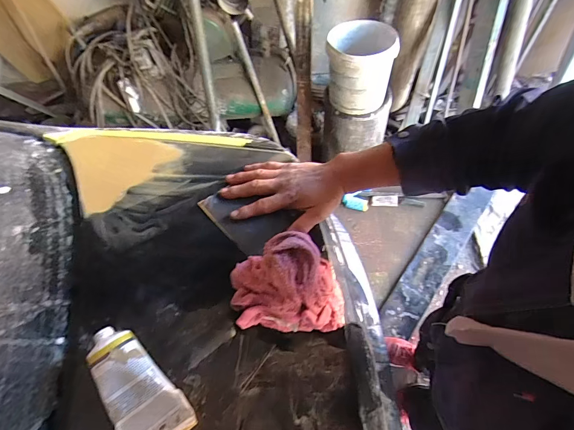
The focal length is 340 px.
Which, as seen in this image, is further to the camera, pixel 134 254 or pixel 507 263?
pixel 134 254

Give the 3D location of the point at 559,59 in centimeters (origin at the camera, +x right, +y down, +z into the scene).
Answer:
(143.8, -82.2, 178.0)

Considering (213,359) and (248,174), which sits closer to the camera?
(213,359)

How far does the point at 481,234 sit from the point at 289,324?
1.470m

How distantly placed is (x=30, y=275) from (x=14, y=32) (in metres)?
1.832

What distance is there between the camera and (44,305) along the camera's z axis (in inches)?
17.65

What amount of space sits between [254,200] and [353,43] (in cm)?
103.9

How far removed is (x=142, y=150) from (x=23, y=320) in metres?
0.319

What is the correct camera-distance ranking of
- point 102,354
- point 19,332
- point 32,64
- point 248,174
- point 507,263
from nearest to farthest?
point 507,263
point 102,354
point 19,332
point 248,174
point 32,64

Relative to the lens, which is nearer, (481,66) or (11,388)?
(11,388)

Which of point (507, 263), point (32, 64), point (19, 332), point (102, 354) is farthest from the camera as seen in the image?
point (32, 64)

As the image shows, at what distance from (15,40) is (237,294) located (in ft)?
6.749

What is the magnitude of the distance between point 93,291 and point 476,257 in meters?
1.557

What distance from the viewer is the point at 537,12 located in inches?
64.71

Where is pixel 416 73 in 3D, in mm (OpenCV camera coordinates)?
(691, -752, 1795)

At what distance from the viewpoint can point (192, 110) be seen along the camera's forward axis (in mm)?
1704

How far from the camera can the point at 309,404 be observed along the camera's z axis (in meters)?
0.412

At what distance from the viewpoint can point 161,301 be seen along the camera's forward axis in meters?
0.460

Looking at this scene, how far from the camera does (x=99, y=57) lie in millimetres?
1565

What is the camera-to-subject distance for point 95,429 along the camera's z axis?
15.37 inches

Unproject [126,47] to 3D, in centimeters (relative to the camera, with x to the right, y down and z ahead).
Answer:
(-72.2, -75.4, 151.5)

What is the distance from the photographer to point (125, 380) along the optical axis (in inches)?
15.11

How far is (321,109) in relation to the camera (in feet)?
6.236
